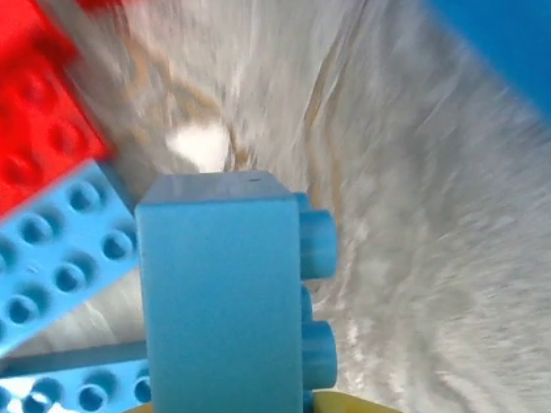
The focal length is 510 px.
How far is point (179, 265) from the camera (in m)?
0.059
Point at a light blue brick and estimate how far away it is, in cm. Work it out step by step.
Pixel: (67, 244)
Endpoints: (4, 219), (66, 311)
Size in pixels = √((66 − 4)² + (311 − 219)²) = 111 px
Physical size ≈ 3.1 cm
Distance from the camera = focal length × physical size ÷ size in pixels = 510 × 3.1 ÷ 111 = 14.2 cm
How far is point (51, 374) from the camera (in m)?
0.148
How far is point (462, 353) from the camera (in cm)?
17.3
